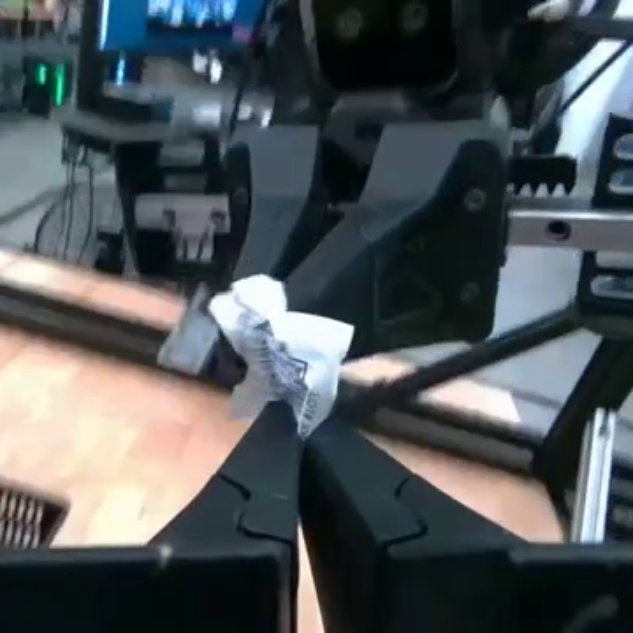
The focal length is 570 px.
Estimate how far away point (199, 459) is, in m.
0.536
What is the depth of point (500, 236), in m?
0.141
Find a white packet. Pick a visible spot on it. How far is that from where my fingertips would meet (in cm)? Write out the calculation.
Where the fingertips would meet: at (289, 421), depth ≈ 11.0 cm
White packet: at (289, 343), depth ≈ 10.5 cm
Ahead = object depth - fingertip depth = 10.5 - 11.0 = -0.5 cm
Right of the fingertips ≈ 0.0 cm
Down from the fingertips ≈ -1.5 cm
Straight-line distance = sqrt(ahead^2 + right^2 + down^2) = sqrt((-0.5)^2 + 0.0^2 + (-1.5)^2) = 1.6 cm
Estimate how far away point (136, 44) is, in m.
0.972
